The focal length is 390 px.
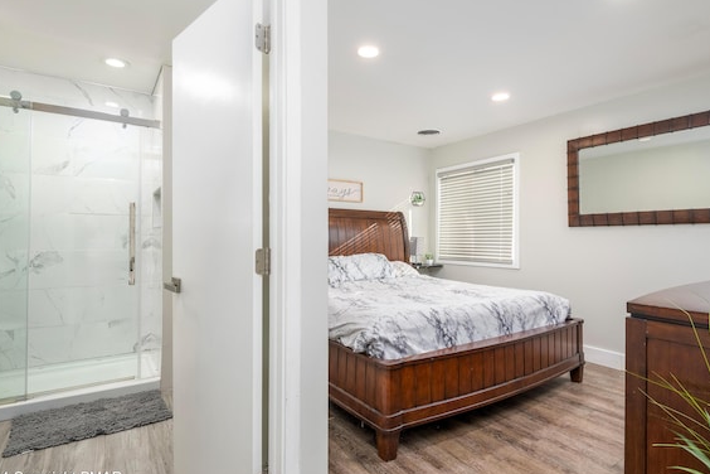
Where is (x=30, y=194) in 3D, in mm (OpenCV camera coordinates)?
(-2662, -348, 3303)

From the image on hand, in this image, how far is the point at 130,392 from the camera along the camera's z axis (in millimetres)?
2971

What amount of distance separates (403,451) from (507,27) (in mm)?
2603

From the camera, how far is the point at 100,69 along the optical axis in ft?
10.5

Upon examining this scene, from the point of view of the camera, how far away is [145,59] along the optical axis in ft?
9.66

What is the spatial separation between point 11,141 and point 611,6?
4.24 meters

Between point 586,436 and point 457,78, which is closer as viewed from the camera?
point 586,436

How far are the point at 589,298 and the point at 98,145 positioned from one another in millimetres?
4816

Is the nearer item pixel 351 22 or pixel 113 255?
pixel 351 22

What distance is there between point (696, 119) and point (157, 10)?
394 centimetres

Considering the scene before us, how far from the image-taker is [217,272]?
155 centimetres

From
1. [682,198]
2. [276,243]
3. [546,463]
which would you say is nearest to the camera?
[276,243]

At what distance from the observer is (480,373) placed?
8.31 ft

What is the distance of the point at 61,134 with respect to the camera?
3466 mm

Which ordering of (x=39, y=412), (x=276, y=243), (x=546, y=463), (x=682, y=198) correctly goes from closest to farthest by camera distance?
(x=276, y=243) < (x=546, y=463) < (x=39, y=412) < (x=682, y=198)

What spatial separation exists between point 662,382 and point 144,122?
3573mm

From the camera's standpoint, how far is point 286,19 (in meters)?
1.28

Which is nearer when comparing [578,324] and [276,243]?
[276,243]

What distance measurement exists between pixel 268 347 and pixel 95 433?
1768mm

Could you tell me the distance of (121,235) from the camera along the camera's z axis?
147 inches

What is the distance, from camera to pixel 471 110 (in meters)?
3.93

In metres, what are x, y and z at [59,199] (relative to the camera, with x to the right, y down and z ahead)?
(-2.57, -0.33, 3.49)

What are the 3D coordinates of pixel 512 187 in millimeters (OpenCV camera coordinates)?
(1831, -576, 4473)
